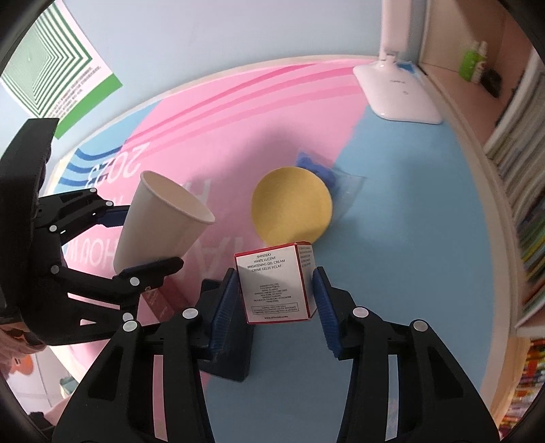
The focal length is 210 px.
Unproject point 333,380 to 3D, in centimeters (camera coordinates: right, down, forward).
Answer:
(5.1, 14.0, 14.1)

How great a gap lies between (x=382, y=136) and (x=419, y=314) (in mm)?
202

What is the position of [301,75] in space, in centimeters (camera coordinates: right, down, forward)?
(4.5, -24.6, 28.7)

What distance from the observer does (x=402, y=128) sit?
0.701 ft

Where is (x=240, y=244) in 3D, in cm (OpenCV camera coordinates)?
(-3.4, 2.2, 20.4)

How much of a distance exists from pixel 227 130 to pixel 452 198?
0.987 ft

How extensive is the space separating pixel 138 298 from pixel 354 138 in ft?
0.869

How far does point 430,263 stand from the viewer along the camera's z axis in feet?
0.515

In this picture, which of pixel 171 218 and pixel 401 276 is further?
pixel 401 276

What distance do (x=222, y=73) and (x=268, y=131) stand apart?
0.781 feet

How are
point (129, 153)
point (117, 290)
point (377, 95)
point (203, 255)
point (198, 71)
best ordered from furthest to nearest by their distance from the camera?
point (198, 71) → point (129, 153) → point (377, 95) → point (203, 255) → point (117, 290)

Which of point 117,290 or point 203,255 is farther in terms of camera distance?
point 203,255

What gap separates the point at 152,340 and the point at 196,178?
0.217 m

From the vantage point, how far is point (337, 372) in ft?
0.468

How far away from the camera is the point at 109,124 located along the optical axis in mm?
414

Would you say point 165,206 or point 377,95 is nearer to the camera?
point 165,206

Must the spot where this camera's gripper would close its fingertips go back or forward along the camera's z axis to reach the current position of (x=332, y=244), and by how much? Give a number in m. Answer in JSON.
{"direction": "forward", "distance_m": 0.056}

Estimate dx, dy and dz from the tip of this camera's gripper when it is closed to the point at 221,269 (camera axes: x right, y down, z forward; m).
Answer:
(-0.054, 0.011, 0.069)

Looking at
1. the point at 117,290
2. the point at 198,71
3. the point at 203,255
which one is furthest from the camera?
the point at 198,71

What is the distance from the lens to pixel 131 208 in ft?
0.433

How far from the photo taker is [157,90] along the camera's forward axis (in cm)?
38.0

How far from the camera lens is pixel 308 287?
0.107 meters

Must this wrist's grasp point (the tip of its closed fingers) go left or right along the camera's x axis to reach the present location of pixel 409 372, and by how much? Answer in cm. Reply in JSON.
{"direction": "right", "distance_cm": 4.6}

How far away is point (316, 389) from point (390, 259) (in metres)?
0.137

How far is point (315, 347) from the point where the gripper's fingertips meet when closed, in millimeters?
84

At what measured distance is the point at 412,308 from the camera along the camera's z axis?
0.148 m

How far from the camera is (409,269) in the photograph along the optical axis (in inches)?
6.34
